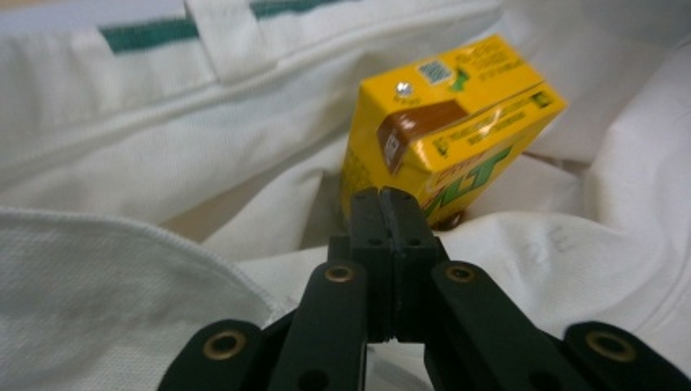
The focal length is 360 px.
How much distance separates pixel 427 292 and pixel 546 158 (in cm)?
18.5

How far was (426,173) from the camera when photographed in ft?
0.353

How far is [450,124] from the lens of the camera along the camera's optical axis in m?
0.112

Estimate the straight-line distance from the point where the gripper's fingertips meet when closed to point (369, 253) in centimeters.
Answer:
3.6

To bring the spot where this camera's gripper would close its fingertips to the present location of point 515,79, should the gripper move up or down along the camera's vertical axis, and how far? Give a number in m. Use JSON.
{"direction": "up", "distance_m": 0.049}

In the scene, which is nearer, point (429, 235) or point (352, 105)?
point (429, 235)

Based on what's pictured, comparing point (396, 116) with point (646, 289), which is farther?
point (646, 289)

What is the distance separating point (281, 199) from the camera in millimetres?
160

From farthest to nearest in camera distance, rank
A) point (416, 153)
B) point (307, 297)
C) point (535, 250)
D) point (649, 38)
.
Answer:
1. point (649, 38)
2. point (535, 250)
3. point (416, 153)
4. point (307, 297)

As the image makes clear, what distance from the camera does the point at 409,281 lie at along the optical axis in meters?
0.077

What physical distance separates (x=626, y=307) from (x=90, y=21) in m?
0.384

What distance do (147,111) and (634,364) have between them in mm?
166

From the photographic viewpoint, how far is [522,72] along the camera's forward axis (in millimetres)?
127

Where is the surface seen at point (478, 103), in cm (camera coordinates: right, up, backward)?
(4.4, 3.1, -11.7)

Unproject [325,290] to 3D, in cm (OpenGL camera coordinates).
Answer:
(-0.4, -1.8, -6.6)

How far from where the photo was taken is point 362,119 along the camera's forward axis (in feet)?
0.415

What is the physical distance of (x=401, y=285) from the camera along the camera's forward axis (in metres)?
0.077

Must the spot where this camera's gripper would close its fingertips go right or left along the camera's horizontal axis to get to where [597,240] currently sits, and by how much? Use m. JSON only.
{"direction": "right", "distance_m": 0.092}

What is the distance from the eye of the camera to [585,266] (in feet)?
0.447

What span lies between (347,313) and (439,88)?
0.282 feet

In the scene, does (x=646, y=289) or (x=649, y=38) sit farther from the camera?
(x=649, y=38)

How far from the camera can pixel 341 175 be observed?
171 millimetres

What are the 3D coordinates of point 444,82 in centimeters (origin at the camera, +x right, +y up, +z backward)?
(3.3, 3.8, -11.9)

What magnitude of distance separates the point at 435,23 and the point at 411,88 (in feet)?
0.357

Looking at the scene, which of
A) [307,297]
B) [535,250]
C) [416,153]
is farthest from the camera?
[535,250]

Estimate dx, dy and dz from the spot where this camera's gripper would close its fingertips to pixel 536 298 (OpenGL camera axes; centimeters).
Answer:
(5.6, -2.8, -0.7)

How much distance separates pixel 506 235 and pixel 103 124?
16.5 cm
